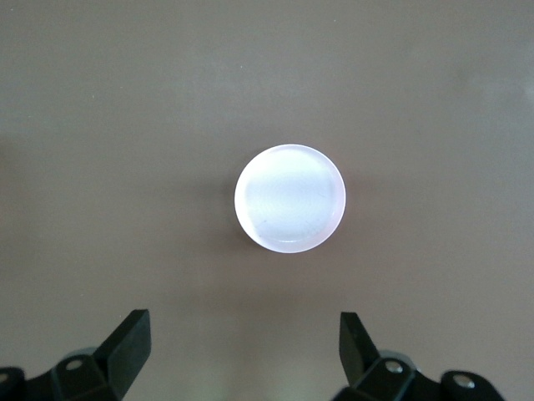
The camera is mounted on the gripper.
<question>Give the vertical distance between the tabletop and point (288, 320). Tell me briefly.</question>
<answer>Its height is 0.000 meters.</answer>
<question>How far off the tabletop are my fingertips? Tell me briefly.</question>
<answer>I'd estimate 0.397 meters.</answer>
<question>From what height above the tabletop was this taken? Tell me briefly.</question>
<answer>The camera is at 0.544 meters.</answer>
